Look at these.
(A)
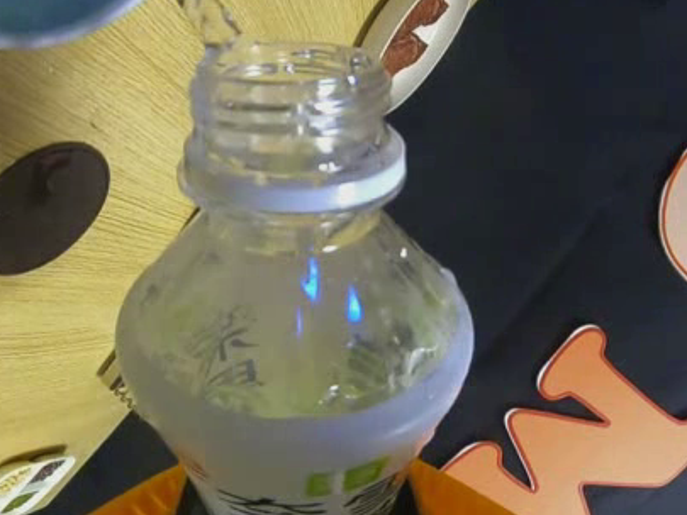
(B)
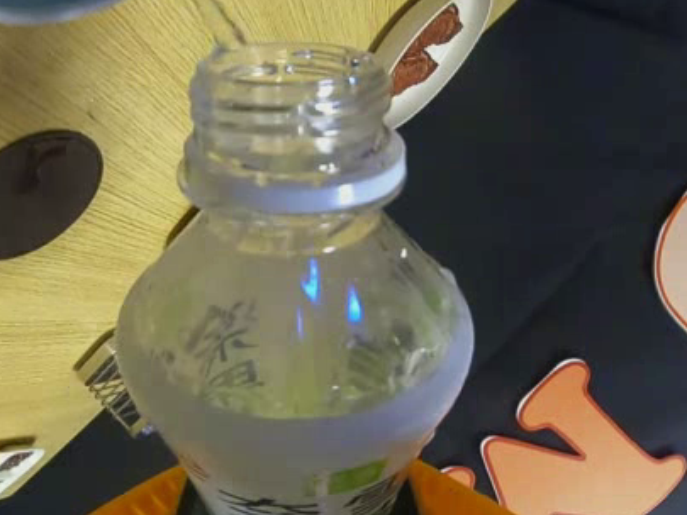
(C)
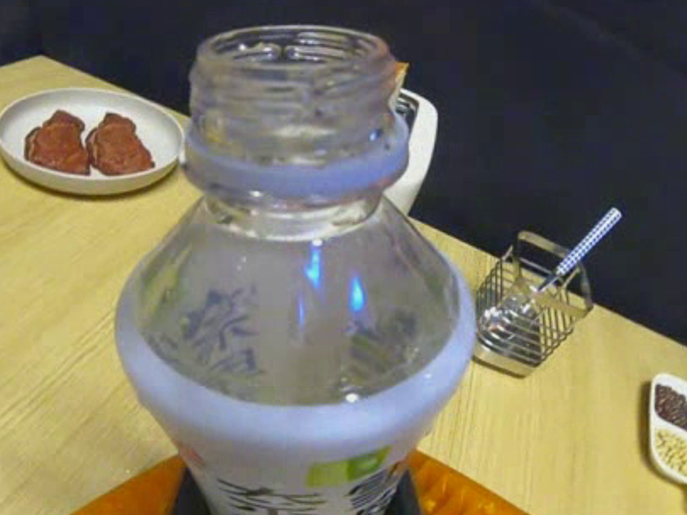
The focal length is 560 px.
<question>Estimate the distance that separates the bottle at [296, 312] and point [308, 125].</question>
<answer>0.029 m.</answer>
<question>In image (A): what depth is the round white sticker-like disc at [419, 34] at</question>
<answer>0.527 m.</answer>
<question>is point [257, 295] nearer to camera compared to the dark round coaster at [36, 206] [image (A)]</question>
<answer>Yes.</answer>
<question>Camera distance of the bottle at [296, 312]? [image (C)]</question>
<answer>0.077 m.</answer>
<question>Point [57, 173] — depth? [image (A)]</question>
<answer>0.273 m.</answer>
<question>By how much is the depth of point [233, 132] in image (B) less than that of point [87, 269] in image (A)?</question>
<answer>0.316 m.</answer>
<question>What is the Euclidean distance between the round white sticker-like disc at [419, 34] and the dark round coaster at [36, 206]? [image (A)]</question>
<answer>0.424 m.</answer>
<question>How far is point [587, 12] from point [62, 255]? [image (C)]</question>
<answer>0.552 m.</answer>
